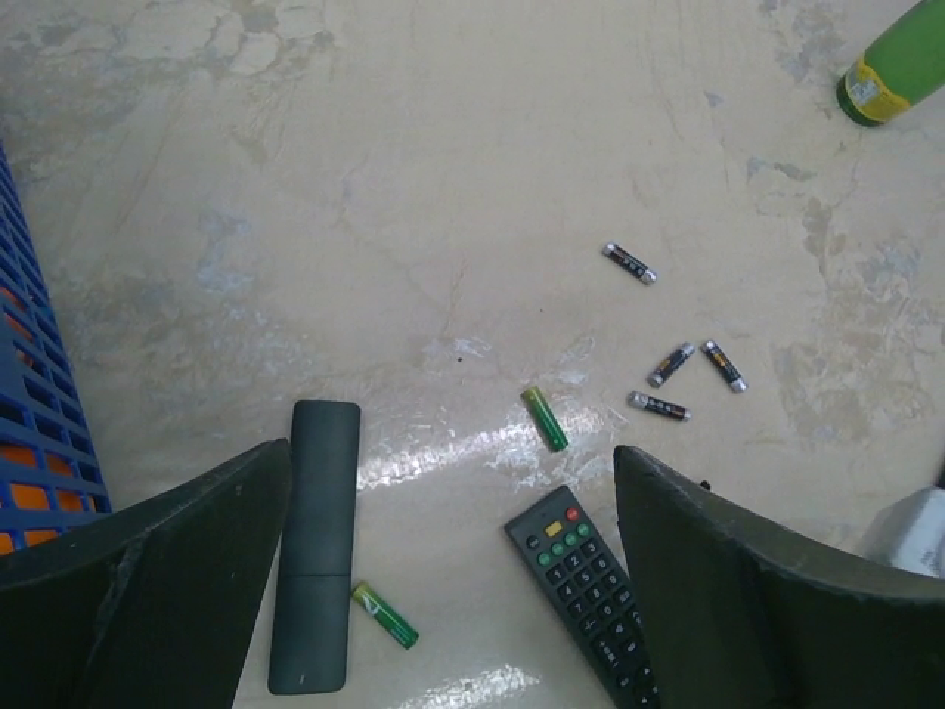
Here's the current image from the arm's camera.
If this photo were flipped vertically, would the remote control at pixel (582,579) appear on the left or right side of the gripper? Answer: right
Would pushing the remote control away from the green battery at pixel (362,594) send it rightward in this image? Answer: yes
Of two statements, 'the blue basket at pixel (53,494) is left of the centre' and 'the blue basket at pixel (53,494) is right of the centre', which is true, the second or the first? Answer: the first
